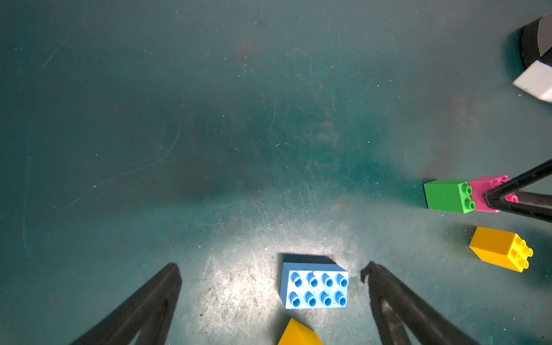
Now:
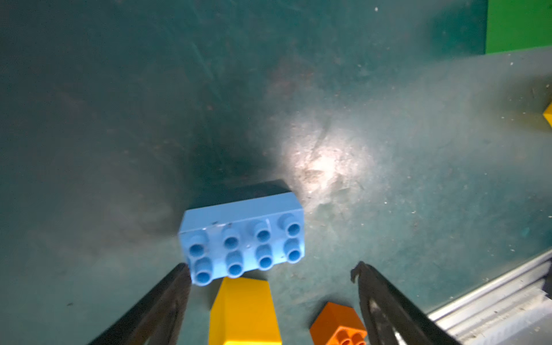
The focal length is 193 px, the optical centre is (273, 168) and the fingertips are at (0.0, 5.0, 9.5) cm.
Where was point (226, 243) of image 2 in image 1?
[311, 282]
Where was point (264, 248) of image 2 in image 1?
[326, 293]
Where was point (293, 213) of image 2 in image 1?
[343, 273]
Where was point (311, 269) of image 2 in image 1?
[342, 330]
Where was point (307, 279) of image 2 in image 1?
[339, 339]
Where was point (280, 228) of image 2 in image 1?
[337, 281]
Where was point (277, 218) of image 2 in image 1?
[335, 274]
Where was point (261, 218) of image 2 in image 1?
[327, 273]
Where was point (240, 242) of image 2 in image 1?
[318, 283]
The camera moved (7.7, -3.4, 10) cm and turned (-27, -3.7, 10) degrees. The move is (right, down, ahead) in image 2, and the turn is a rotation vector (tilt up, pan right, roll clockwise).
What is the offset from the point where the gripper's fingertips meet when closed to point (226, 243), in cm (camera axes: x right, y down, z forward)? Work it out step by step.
Match in image 1: (311, 282)
Lens distortion: small
Corrected for the turn = (311, 282) rotated by (27, 3.7, -10) degrees = (328, 173)
Disparity in x = 328 - 226 = 102 px
Pixels from centre = 328 - 273 = 55 px
Depth = (focal length * move right - pixels from centre * move ahead) / disparity = (193 * 7.7 - 55 * 10) / 102 = (1486.1 - 550) / 102 = 936.1 / 102 = 9.2 cm
Right of the camera ~ -2.2 cm
Down from the camera ~ 3.3 cm
From the fingertips = (right, down, depth) - fingertips = (-2.2, 3.3, 9.2) - (0.0, 5.0, 9.5) = (-2.2, -1.7, -0.3) cm
Would closing now pinch that exact spot? maybe
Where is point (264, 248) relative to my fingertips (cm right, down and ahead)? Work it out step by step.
Match in image 1: (326, 293)
Lens distortion: small
Corrected for the turn = (326, 293) rotated by (27, 3.7, -10) degrees = (342, 180)
Disparity in x = 342 - 264 = 78 px
Pixels from centre = 342 - 273 = 69 px
Depth = (focal length * move right - pixels from centre * move ahead) / disparity = (193 * 7.7 - 69 * 10) / 78 = (1486.1 - 690) / 78 = 796.1 / 78 = 10.2 cm
Right of the camera ~ -0.5 cm
Down from the camera ~ 4.0 cm
From the fingertips = (right, down, depth) - fingertips = (-0.5, 4.0, 10.2) - (0.0, 5.0, 9.5) = (-0.5, -1.0, 0.7) cm
Would closing now pinch that exact spot? maybe
